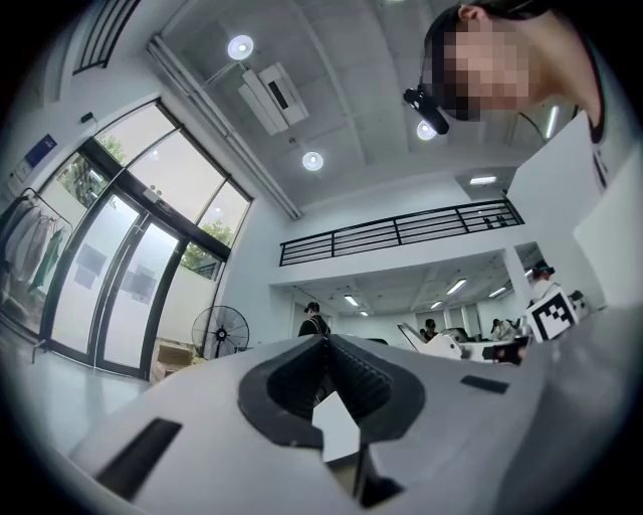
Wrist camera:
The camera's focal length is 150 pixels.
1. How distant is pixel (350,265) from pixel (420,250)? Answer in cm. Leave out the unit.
137.0
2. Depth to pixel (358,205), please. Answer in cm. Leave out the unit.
388.8
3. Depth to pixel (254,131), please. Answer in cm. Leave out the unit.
330.5
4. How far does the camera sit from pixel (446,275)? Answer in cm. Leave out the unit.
319.1
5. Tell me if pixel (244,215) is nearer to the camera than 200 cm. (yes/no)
No.
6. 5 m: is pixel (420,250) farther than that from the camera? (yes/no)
No.
